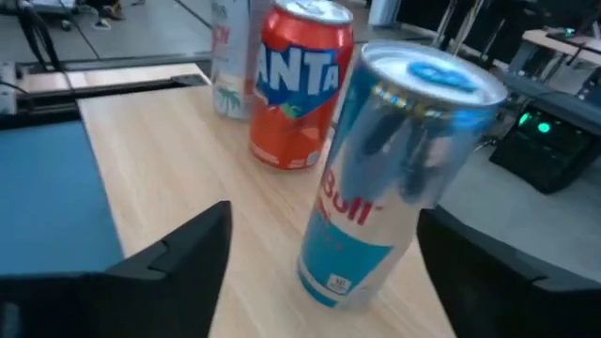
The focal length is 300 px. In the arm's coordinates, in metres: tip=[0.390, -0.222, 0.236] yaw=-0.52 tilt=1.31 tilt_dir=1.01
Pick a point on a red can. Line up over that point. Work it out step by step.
Red can: at (305, 48)
Going straight down, the gripper lands at: (300, 326)
Error right in the picture ~ -0.016 m
Error up in the picture ~ 0.118 m
Picture right, in the arm's axes = (cos(yaw), sin(yaw)) = (cos(-0.52), sin(-0.52)) = (0.868, -0.497)
Picture up, in the arm's axes = (-sin(yaw), cos(yaw)) = (0.497, 0.868)
Move = error right * picture right + error up * picture up = -0.016 * (0.868, -0.497) + 0.118 * (0.497, 0.868) = (0.045, 0.110) m
New position = tip + move = (0.390, -0.222) + (0.045, 0.110) = (0.435, -0.112) m
Length of the move = sqrt(0.045**2 + 0.110**2) = 0.119 m
Lined up to begin with (within 0.02 m)? 0.119 >= 0.02, so no
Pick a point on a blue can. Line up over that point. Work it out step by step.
Blue can: at (424, 99)
Going straight down, the gripper lands at: (300, 326)
Error right in the picture ~ 0.019 m
Error up in the picture ~ 0.011 m
Picture right, in the arm's axes = (cos(yaw), sin(yaw)) = (cos(-0.52), sin(-0.52)) = (0.868, -0.497)
Picture up, in the arm's axes = (-sin(yaw), cos(yaw)) = (0.497, 0.868)
Move = error right * picture right + error up * picture up = 0.019 * (0.868, -0.497) + 0.011 * (0.497, 0.868) = (0.022, 0.000) m
New position = tip + move = (0.390, -0.222) + (0.022, 0.000) = (0.412, -0.222) m
Length of the move = sqrt(0.022**2 + 0.000**2) = 0.022 m
Lined up to begin with (within 0.02 m)? 0.022 >= 0.02, so no
